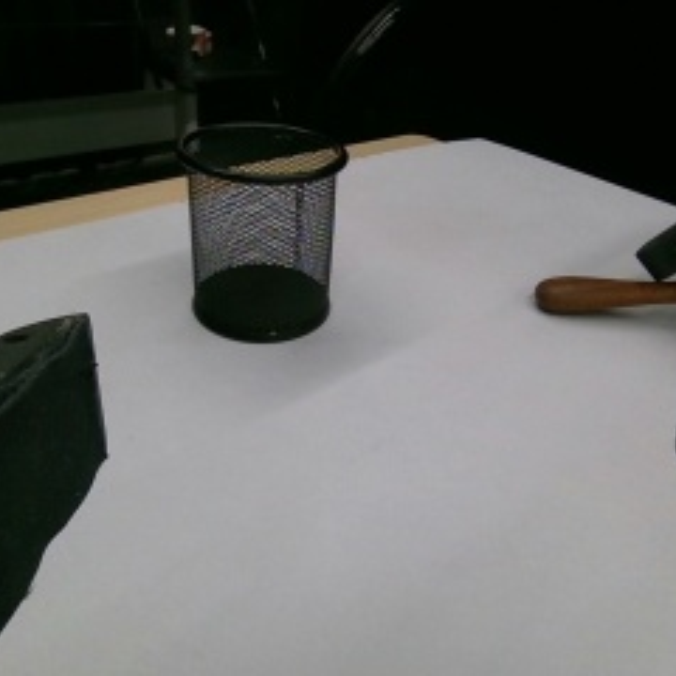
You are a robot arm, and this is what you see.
[request] What's the depth of the cup in this frame?
[reply] 11.6 inches.
[request] I'm about to grab the cup. How wide is it?
[reply] 2.9 inches.
[request] Estimate the physical length of the cup from the picture.
[reply] 5.0 inches.
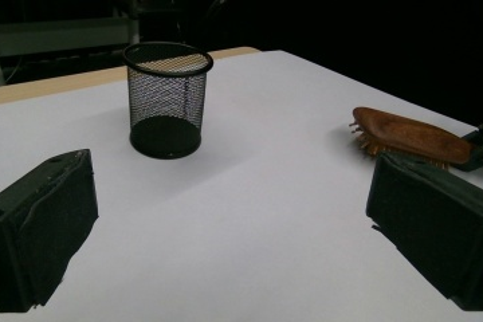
[request] What's the depth of the wooden hairbrush in this frame?
[reply] 13.5 inches.
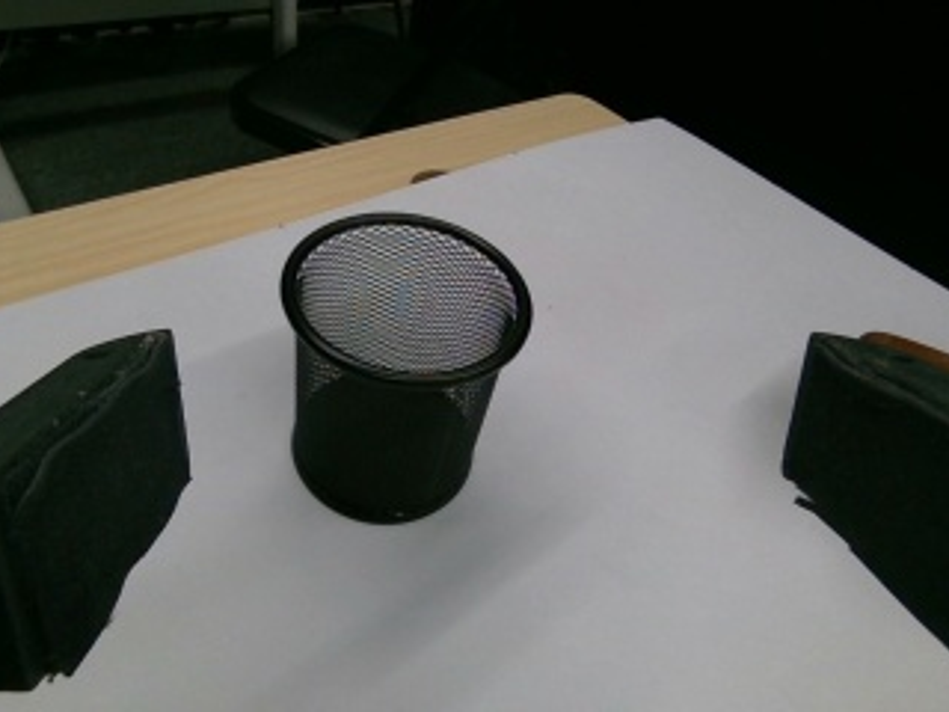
[request] What's the depth of the cup in this frame?
[reply] 11.4 inches.
